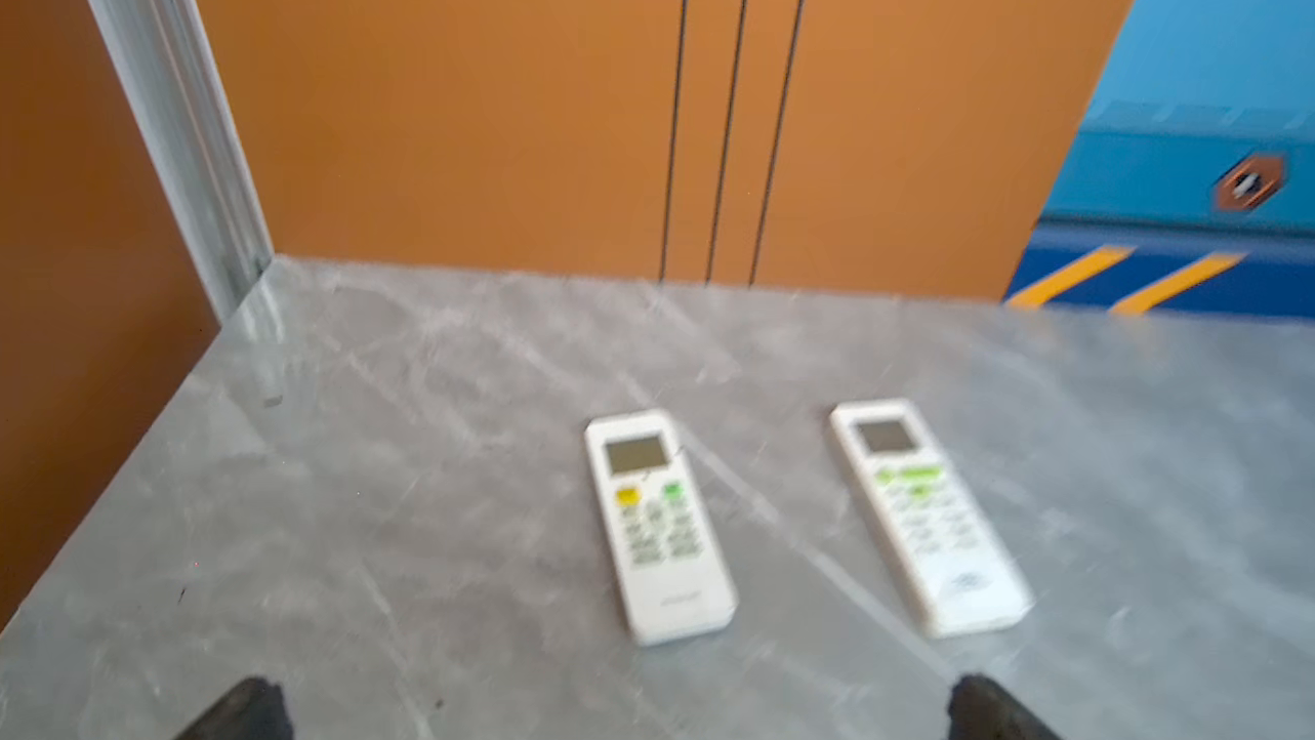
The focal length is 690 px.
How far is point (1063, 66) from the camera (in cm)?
44.8
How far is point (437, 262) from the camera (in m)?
0.569
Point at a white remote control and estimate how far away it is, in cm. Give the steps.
Location: (968, 593)
Endpoints: (871, 401), (985, 629)
Span in the image = sqrt((985 - 871)^2 + (629 - 401)^2) = 255 px
Actual span: about 13.8 cm
Depth = focal length * actual span / span in the image = 690 * 13.8 / 255 = 37.3 cm
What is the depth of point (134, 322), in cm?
45.4
